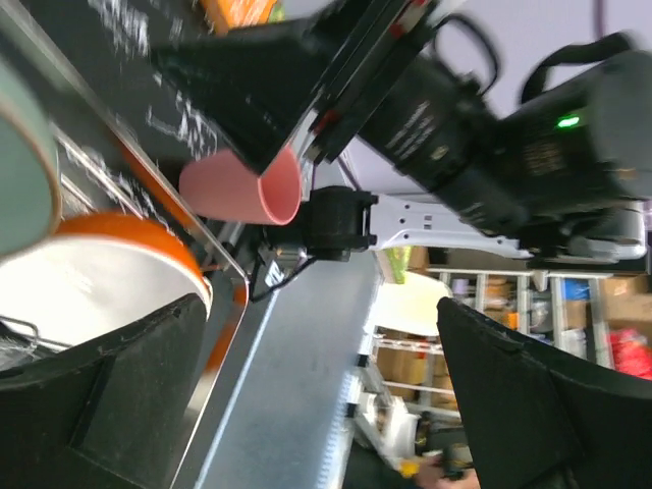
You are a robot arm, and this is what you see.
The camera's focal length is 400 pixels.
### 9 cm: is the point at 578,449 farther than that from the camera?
no

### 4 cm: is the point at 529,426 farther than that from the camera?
yes

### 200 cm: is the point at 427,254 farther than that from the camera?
yes

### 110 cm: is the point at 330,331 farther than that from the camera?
no

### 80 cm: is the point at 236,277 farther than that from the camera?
no

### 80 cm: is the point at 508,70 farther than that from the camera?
no

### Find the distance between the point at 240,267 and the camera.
Close to 47.3 cm.

